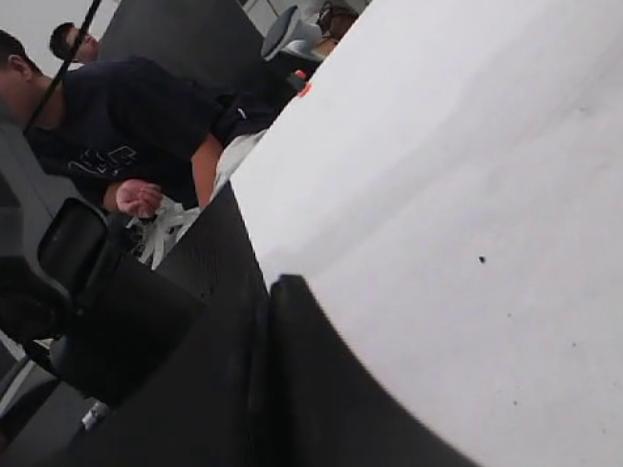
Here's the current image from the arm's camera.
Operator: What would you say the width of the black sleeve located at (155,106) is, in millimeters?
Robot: Probably around 230mm.
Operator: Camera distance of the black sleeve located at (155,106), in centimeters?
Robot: Estimated at 136.5cm.
